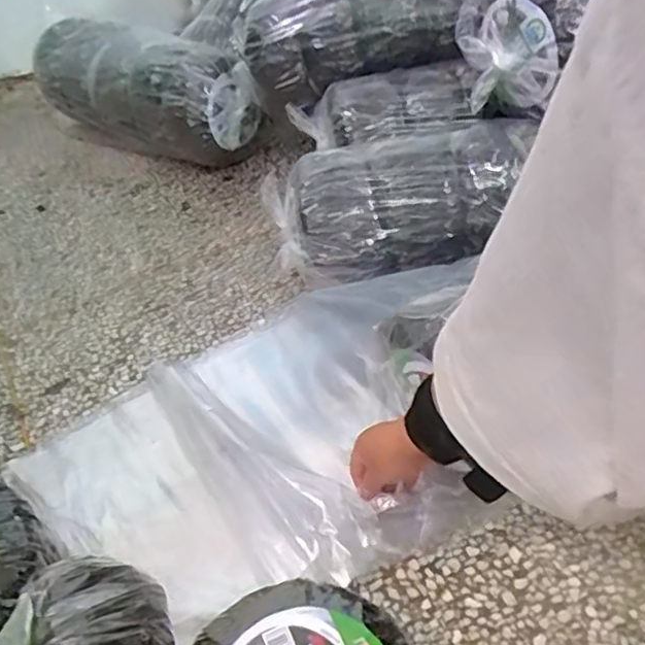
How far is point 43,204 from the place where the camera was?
1118 millimetres

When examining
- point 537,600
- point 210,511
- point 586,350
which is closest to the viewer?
point 586,350

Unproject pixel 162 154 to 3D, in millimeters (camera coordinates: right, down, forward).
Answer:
(-298, -313, 1188)

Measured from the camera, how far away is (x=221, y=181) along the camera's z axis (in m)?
1.153

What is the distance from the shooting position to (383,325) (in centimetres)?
61.8

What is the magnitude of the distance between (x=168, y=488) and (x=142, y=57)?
760mm

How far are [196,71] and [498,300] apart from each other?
0.894m

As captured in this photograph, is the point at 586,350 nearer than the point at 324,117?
Yes

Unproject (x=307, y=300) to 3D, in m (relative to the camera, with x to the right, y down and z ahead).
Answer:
(-0.021, -0.032, 0.912)

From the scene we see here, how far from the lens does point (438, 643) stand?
1.843 feet

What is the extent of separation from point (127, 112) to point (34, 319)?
443 mm

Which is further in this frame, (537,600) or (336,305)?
(336,305)

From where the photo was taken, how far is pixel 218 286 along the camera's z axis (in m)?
0.948

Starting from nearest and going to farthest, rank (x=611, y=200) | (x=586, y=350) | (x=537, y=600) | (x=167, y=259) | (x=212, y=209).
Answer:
(x=611, y=200) → (x=586, y=350) → (x=537, y=600) → (x=167, y=259) → (x=212, y=209)

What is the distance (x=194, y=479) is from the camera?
70.2cm

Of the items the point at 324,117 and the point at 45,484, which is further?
the point at 324,117

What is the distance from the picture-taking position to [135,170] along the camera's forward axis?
120.5 cm

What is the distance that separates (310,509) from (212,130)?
2.331 feet

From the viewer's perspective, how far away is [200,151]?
1109 millimetres

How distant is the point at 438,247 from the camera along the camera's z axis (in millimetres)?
791

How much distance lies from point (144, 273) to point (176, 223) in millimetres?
135

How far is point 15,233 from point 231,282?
0.395m

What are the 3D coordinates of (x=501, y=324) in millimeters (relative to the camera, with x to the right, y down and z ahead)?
(91, 1, 325)
